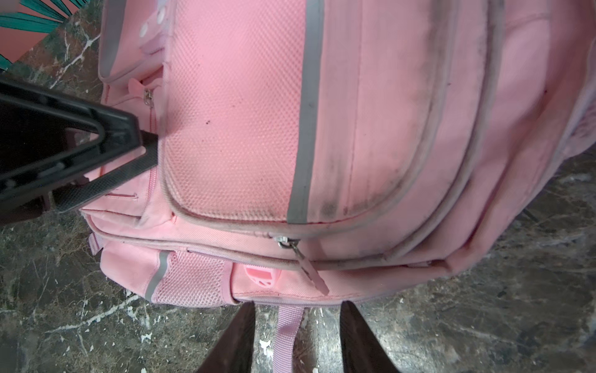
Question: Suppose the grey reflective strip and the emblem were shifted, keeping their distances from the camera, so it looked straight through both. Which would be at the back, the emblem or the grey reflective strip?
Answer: The emblem.

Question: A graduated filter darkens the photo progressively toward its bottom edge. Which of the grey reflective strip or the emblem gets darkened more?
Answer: The emblem.

